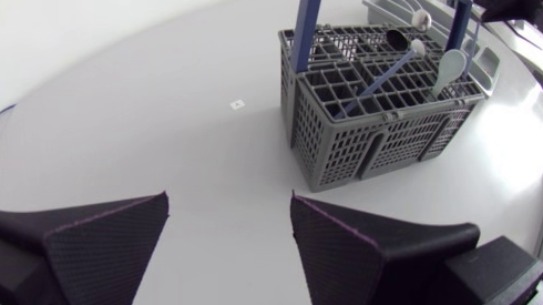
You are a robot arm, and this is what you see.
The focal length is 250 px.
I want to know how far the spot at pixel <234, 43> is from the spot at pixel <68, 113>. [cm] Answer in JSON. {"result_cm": 35.8}
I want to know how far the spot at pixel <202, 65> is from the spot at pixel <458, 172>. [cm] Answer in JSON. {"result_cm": 45.5}
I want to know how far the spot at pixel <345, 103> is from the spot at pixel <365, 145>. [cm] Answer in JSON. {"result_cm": 4.6}
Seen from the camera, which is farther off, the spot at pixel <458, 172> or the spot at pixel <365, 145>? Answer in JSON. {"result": "spot at pixel <458, 172>"}
